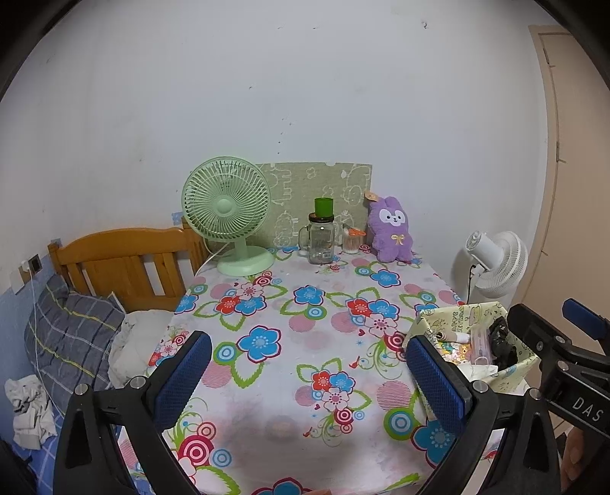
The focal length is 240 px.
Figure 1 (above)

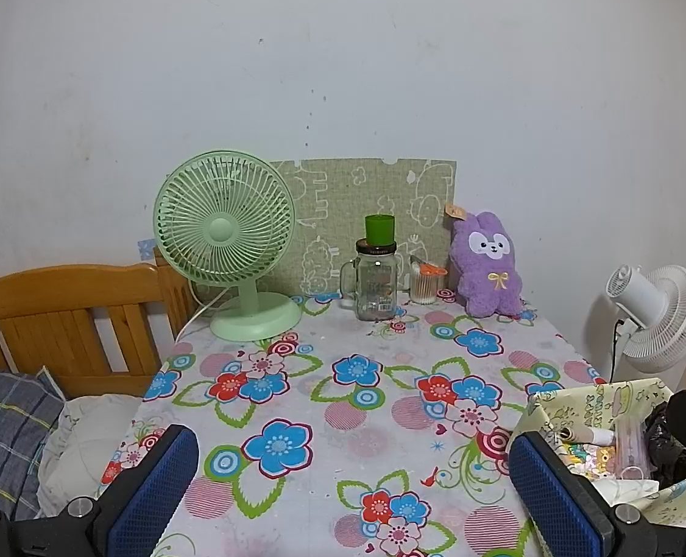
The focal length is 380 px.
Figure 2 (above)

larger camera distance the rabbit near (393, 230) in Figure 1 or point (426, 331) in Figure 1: rabbit near (393, 230) in Figure 1
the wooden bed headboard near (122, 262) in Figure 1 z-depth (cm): 72.5
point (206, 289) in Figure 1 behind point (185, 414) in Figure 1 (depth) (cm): 30.2
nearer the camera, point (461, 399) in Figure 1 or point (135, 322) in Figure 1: point (461, 399) in Figure 1
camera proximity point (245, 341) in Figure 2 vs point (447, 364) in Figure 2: point (447, 364) in Figure 2
